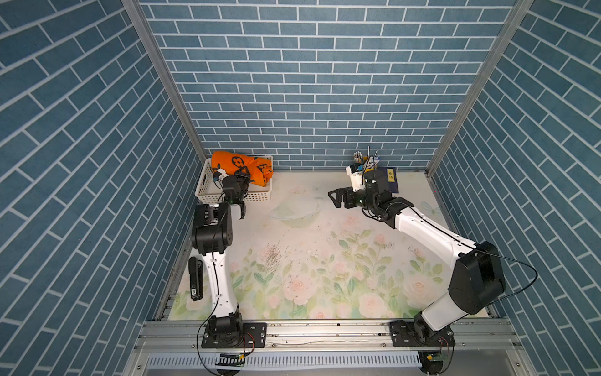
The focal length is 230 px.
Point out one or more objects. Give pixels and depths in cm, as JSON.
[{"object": "aluminium base rail", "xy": [152, 336], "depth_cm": 76.1}, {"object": "white slotted cable duct", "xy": [290, 361], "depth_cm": 71.0}]
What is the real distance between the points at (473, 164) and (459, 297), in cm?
67.2
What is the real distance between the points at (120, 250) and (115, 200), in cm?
14.8
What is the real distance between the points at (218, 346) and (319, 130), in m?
0.91
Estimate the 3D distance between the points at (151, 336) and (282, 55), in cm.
105.9
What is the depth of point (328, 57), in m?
0.83
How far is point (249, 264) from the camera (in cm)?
91.0
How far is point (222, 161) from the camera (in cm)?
100.3
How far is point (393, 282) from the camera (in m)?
0.87
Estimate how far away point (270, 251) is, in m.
0.94
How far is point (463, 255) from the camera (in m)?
0.46
